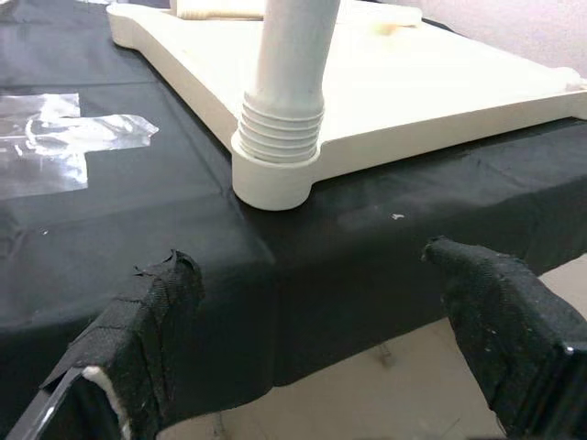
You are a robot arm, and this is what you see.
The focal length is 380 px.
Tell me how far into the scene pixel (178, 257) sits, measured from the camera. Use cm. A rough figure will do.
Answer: Approx. 10 centimeters
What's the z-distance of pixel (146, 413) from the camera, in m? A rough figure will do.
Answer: Approx. 0.07 meters
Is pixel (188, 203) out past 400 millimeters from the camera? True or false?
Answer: False
